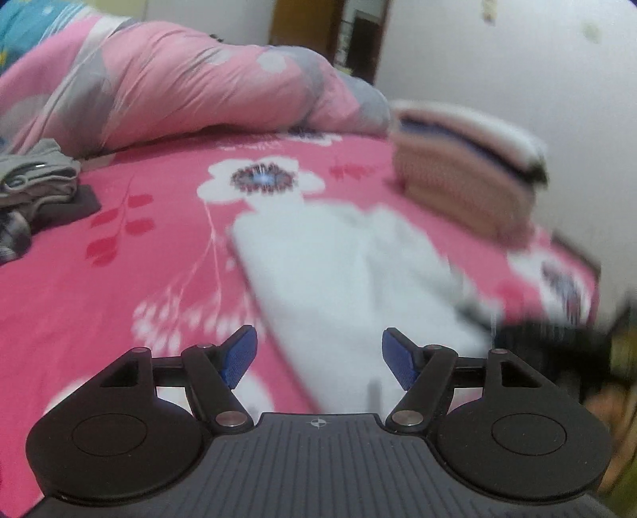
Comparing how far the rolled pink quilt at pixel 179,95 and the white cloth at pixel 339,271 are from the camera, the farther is the rolled pink quilt.
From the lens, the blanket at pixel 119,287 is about 26.2 cm away.
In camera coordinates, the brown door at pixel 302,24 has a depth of 182.0 cm.
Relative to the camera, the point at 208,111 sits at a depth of 55.5 cm.
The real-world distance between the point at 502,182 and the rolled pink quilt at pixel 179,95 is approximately 63.0 cm.
